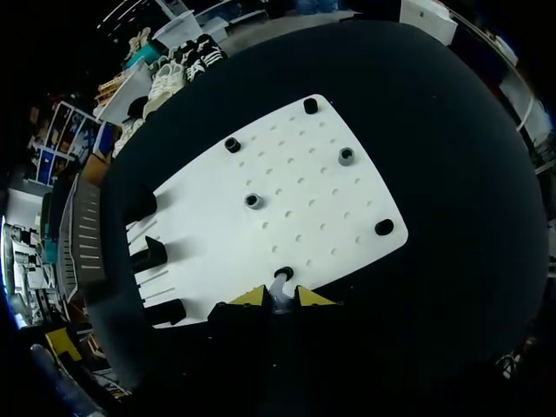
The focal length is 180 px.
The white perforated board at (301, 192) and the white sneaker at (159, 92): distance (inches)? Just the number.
33.0
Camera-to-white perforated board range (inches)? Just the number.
5.6
